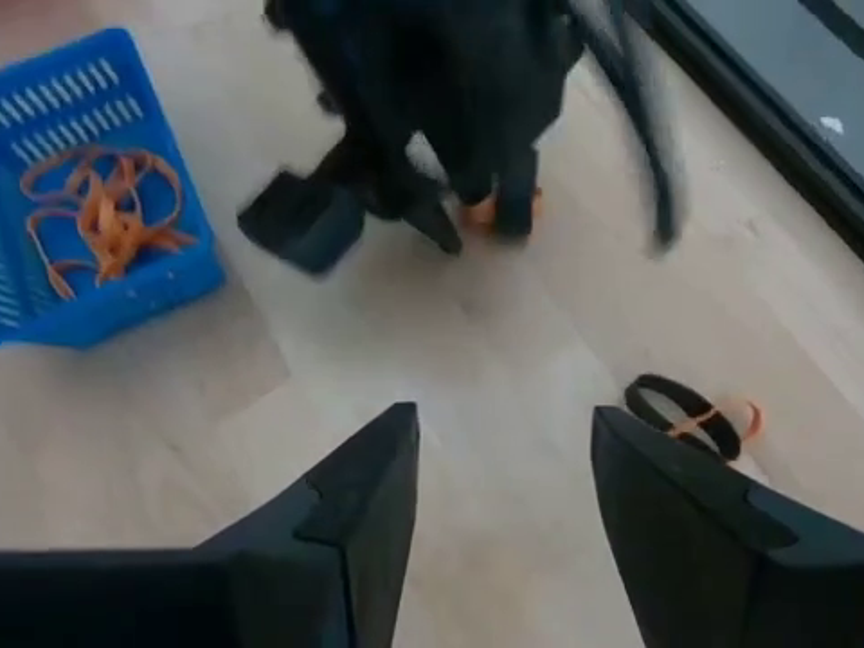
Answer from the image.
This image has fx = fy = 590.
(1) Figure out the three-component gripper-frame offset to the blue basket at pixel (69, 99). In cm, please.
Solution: Move 23.0cm to the left, 6.3cm up and 25.8cm forward.
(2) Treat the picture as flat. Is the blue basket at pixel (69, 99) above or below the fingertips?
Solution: The blue basket at pixel (69, 99) appears above the fingertips in the picture.
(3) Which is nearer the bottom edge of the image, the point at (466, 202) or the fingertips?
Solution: The fingertips are nearer the bottom of the image than the point at (466, 202).
